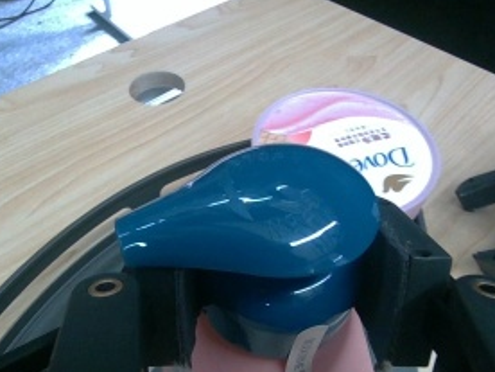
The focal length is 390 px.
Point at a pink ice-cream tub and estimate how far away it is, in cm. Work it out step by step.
Location: (339, 121)
Edge pixels: (276, 102), (436, 175)
Apparent span = √((436 − 276)² + (175 − 102)²) = 176 px
Physical span ≈ 9.3 cm
Depth = focal length × physical span / apparent span = 390 × 9.3 / 176 = 20.6 cm
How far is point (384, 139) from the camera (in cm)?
20.5
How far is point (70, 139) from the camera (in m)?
0.31
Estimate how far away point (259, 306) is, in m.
0.08
